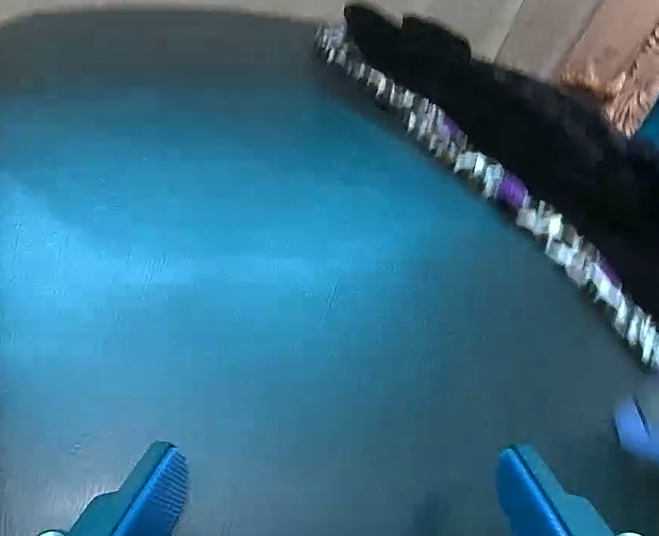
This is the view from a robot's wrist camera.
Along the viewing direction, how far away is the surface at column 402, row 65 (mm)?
346
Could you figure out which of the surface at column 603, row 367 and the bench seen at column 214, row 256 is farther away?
surface at column 603, row 367
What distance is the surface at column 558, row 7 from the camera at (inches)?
29.2
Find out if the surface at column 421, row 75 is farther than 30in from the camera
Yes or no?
no
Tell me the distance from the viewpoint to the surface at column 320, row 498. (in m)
0.147
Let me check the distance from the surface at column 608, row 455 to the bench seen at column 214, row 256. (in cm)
21.6
